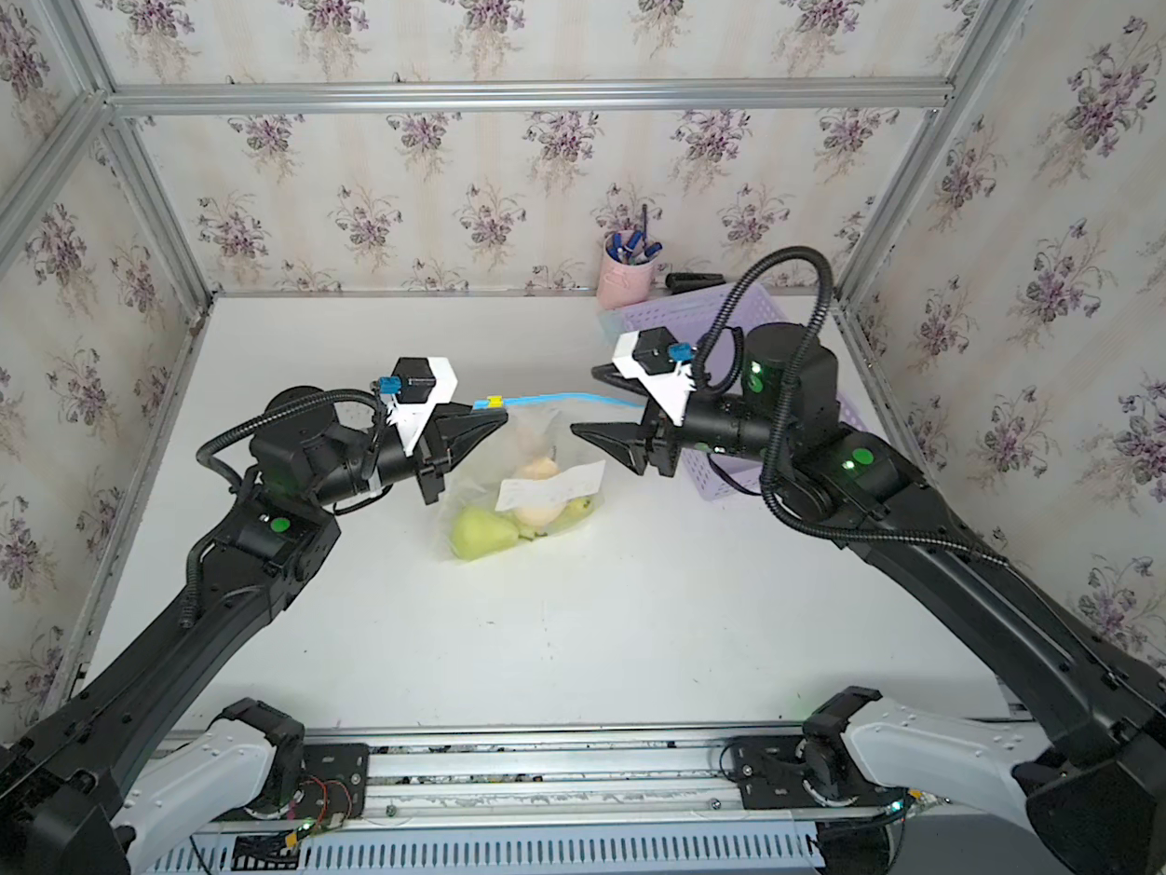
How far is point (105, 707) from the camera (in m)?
0.430
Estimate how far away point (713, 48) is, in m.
0.956
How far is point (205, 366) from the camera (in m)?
1.147
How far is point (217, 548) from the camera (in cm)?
54.1
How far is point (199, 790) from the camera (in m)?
0.538
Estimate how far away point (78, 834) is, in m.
0.372
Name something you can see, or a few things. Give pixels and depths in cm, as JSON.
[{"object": "black object behind basket", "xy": [676, 282], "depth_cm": 124.9}, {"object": "pink metal pen cup", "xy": [618, 283], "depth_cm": 115.0}]
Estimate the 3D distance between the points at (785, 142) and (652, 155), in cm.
20.5
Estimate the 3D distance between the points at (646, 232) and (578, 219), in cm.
12.0
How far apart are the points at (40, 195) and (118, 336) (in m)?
0.284
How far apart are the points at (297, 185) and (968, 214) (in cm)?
101.9
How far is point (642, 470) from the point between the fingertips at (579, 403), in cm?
9.4
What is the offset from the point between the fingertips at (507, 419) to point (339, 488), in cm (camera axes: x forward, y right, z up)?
-5.6, -14.9, -5.6
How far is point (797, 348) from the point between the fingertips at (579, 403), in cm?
21.6
